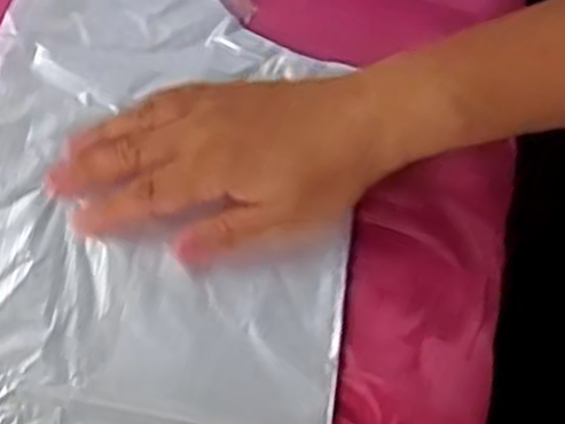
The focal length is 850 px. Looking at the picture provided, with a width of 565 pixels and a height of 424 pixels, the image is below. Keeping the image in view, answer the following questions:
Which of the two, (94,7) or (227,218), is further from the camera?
(94,7)

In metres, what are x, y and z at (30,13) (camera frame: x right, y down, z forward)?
(-0.130, -0.103, 0.433)

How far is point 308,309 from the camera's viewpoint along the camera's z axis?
1.287ft

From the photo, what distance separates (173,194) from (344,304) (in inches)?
3.65

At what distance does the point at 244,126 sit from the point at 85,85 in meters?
0.10

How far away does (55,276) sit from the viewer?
38.4cm

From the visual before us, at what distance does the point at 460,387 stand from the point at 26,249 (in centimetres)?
20.8

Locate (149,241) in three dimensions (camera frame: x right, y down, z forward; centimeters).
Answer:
(-6.2, 1.3, 39.1)

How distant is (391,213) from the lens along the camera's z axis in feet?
1.38

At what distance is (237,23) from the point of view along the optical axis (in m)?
0.45

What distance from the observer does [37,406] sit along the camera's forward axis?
1.178ft

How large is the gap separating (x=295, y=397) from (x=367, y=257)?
76mm

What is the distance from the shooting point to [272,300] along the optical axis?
0.39m

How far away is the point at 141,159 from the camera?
0.39 meters

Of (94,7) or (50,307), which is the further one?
(94,7)

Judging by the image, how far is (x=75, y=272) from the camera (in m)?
0.39

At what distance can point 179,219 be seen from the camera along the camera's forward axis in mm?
385

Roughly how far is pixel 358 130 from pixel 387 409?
0.12 meters

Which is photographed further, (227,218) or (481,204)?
(481,204)

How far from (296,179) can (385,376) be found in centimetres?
9.8

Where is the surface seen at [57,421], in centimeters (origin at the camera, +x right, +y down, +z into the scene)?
(-9.7, 9.1, 35.7)
